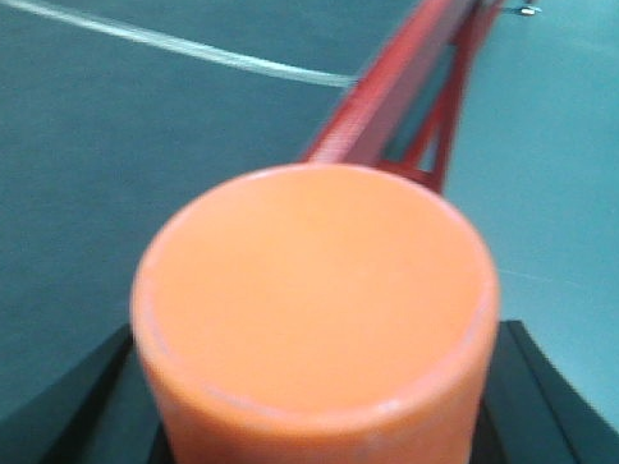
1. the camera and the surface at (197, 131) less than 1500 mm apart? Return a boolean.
true
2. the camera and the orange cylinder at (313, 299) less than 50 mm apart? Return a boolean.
false
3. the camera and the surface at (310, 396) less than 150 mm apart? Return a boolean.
true
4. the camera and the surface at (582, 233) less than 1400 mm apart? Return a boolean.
false
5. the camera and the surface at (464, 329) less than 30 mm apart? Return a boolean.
false
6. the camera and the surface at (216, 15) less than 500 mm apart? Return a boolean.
false
